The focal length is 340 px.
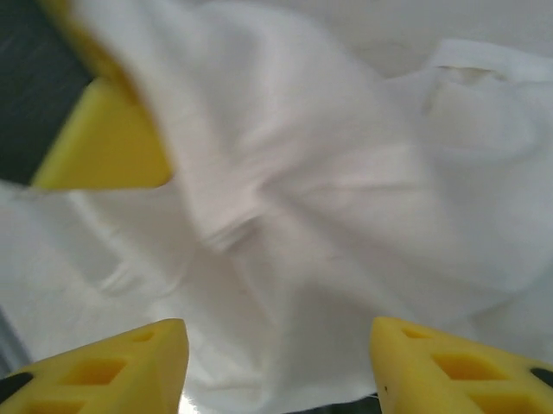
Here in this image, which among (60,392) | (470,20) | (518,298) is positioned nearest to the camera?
(60,392)

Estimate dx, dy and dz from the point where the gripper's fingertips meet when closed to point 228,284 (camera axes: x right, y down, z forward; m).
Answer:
(-0.036, 0.024, 0.171)

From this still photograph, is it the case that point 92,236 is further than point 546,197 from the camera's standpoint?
Yes

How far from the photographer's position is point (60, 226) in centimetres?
34.3

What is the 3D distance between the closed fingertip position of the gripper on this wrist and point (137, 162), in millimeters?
64

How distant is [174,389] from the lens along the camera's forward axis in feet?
0.275

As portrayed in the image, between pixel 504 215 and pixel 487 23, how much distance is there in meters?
0.189

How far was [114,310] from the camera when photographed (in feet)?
0.950

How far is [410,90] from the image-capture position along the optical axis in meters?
0.298

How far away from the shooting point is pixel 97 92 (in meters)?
0.080

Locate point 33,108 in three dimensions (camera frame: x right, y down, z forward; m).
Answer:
(-0.057, -0.024, 0.080)

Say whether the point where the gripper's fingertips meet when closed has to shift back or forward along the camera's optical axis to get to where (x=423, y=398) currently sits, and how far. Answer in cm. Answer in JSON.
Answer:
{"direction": "back", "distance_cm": 3.1}

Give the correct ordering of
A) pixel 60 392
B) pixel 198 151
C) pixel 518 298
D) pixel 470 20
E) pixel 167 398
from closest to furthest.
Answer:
pixel 60 392 → pixel 167 398 → pixel 198 151 → pixel 518 298 → pixel 470 20

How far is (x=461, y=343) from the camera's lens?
0.237 feet

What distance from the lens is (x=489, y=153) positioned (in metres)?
0.259

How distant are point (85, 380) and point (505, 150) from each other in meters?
0.297

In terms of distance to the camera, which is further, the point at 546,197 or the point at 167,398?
the point at 546,197

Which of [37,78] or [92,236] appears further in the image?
[92,236]

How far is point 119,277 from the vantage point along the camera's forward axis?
11.83 inches

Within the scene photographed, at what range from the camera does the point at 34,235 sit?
1.144ft

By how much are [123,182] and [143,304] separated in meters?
0.213

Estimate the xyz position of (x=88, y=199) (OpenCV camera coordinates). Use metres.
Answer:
(-0.186, -0.009, 0.342)

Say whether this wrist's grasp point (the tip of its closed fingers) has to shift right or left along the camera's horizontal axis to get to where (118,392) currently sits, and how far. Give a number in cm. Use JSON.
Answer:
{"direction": "left", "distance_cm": 2.8}

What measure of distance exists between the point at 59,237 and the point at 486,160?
15.40 inches

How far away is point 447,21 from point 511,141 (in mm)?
141

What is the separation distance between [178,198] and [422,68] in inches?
9.93

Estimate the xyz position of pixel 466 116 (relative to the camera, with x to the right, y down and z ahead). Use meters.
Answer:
(0.159, -0.076, 0.276)
